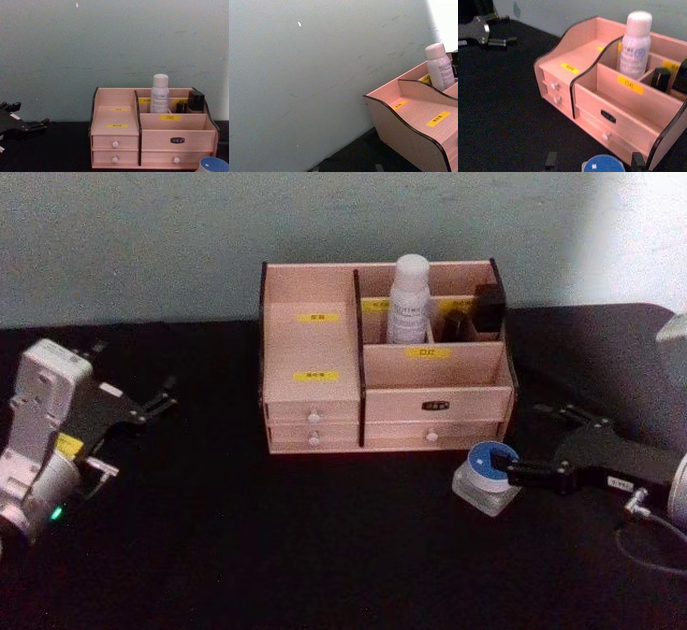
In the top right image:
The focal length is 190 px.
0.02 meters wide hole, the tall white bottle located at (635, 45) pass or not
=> nope
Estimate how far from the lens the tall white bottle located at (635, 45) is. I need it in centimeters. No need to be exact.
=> I'd say 28 centimeters.
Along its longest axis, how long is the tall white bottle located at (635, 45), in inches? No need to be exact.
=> Approximately 4 inches.
